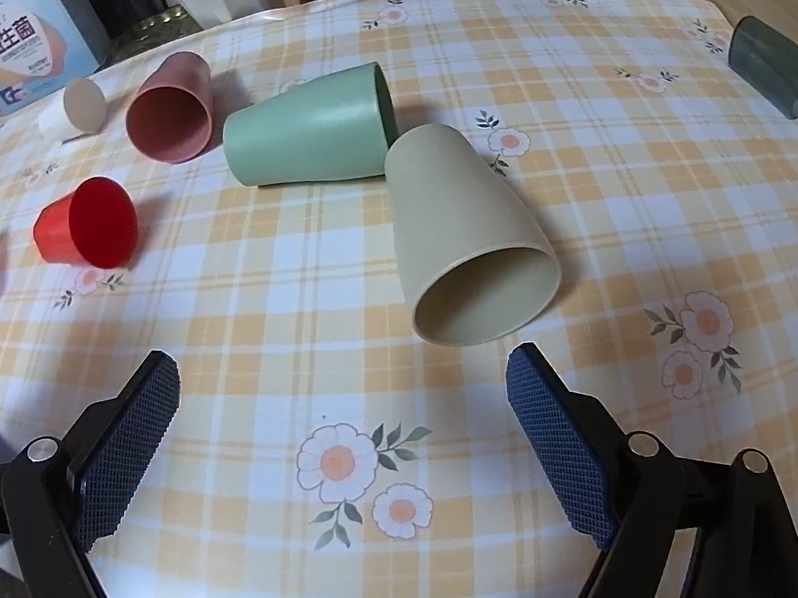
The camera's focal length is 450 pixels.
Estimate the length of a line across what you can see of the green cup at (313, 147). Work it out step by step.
True span ~ 6.4 cm
Opposite edges: (297, 86), (323, 182)
Span in pixels = sqrt((323 - 297)**2 + (182 - 86)**2) = 99 px
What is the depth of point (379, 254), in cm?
26.2
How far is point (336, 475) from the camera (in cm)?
19.2
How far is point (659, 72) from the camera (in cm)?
31.2
